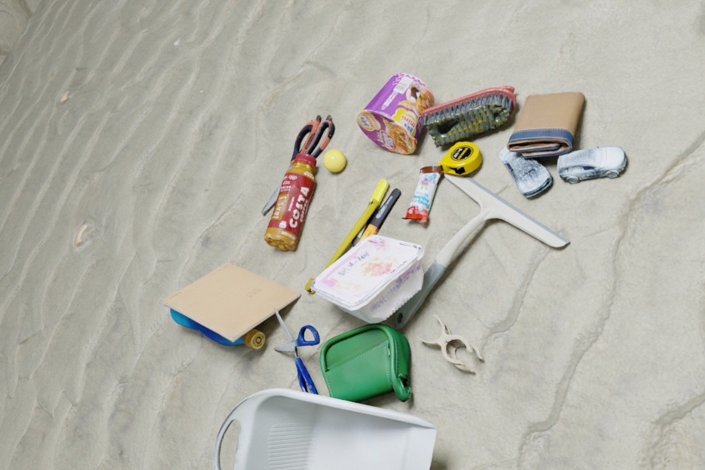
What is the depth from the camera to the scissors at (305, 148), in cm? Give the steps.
Edge pixels: (334, 127), (261, 211)
True span across the line of sight ≈ 21.2 cm
Span in the image = √((334 − 261)² + (211 − 127)²) = 111 px
Focal length ≈ 690 px
Depth = focal length × true span ÷ span in the image = 690 × 21.2 ÷ 111 = 131.8 cm
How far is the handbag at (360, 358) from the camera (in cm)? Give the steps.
Edge pixels: (319, 362), (411, 362)
True span across the line of sight ≈ 13.0 cm
Span in the image = 411 − 319 = 92 px
Depth = focal length × true span ÷ span in the image = 690 × 13.0 ÷ 92 = 97.5 cm
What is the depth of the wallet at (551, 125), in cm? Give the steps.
Edge pixels: (508, 149), (583, 94)
True span across the line of sight ≈ 13.2 cm
Span in the image = √((583 − 508)² + (149 − 94)²) = 93 px
Depth = focal length × true span ÷ span in the image = 690 × 13.2 ÷ 93 = 97.9 cm
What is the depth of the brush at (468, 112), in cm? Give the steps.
Edge pixels: (424, 126), (515, 96)
True span across the line of sight ≈ 15.1 cm
Span in the image = √((515 − 424)² + (126 − 96)²) = 96 px
Depth = focal length × true span ÷ span in the image = 690 × 15.1 ÷ 96 = 108.5 cm
